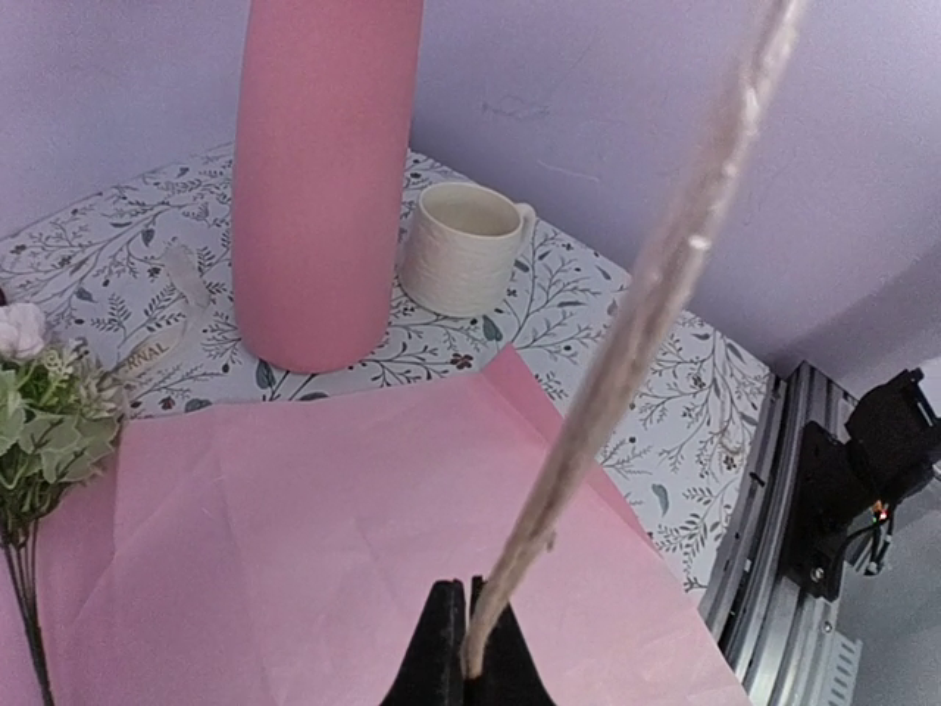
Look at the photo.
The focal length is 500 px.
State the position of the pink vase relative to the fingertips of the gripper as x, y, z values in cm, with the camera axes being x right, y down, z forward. (-6.6, -18.4, 11.7)
